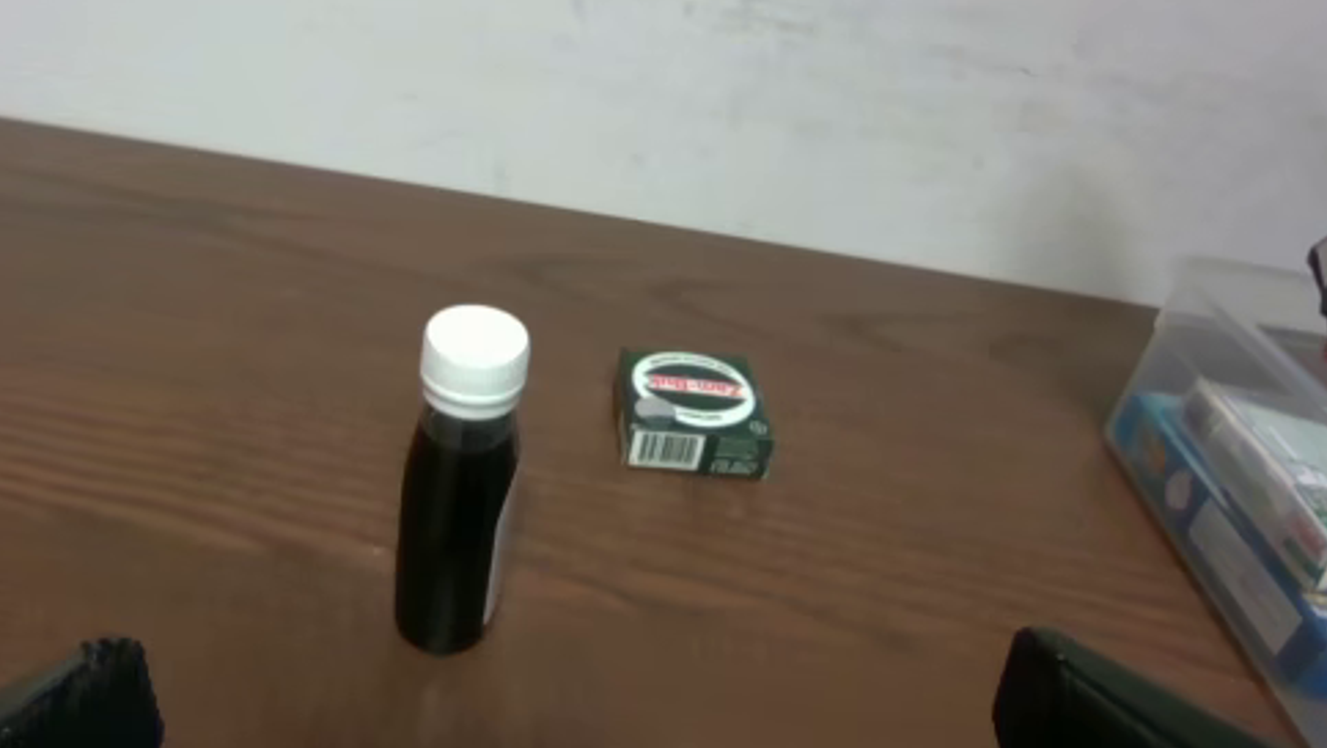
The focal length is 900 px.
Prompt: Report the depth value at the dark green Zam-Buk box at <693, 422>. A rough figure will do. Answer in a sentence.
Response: The dark green Zam-Buk box at <693, 422> appears at a camera distance of 15 in.

